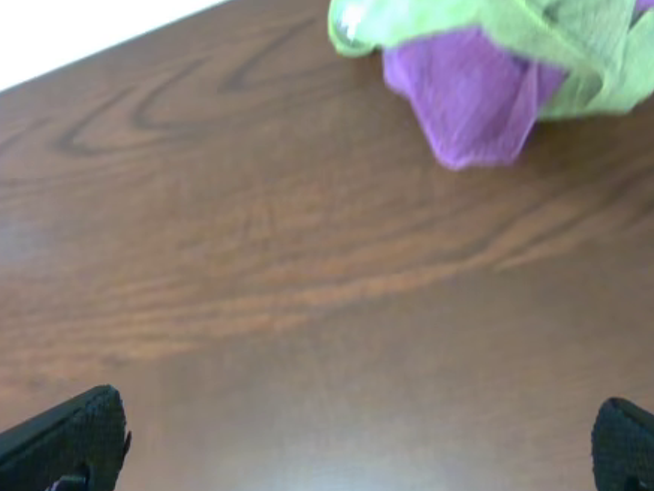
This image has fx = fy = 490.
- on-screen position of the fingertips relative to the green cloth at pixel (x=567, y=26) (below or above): below
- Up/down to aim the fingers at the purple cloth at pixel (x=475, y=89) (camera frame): up
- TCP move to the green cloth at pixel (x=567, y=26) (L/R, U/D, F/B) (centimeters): right by 13.0, up by 7.6 and forward by 26.2
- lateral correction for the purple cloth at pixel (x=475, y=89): right
